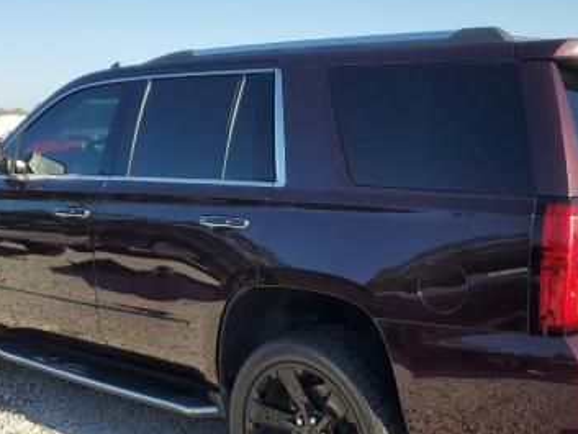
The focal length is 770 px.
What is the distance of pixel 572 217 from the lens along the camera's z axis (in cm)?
240

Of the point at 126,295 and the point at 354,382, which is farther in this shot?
the point at 126,295

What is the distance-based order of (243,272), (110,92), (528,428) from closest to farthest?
(528,428) < (243,272) < (110,92)

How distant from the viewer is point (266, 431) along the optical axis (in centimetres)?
322

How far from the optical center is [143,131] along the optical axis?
3.87 m

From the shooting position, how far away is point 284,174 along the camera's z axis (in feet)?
10.4

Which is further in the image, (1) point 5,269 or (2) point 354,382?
(1) point 5,269

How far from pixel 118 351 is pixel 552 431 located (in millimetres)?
2283

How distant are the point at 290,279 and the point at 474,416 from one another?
88 centimetres

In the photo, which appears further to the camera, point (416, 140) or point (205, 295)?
point (205, 295)

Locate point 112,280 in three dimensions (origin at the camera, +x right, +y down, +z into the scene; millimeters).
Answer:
(-860, 314, 3819)

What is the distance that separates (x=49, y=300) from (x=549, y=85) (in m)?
2.88

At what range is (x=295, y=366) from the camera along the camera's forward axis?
306cm

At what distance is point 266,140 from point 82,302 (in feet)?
4.68

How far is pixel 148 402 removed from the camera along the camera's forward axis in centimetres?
358

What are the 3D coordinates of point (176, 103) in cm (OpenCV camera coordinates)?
(-54, -54, 377)

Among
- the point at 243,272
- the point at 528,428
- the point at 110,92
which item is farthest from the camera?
the point at 110,92

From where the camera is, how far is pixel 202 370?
3507 mm

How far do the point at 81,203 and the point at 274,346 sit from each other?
57.6 inches

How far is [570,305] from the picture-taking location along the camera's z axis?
7.93 ft

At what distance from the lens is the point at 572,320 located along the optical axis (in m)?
2.43

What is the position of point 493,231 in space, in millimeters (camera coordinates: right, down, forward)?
(670, 48, 2504)

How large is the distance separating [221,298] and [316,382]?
1.83 feet
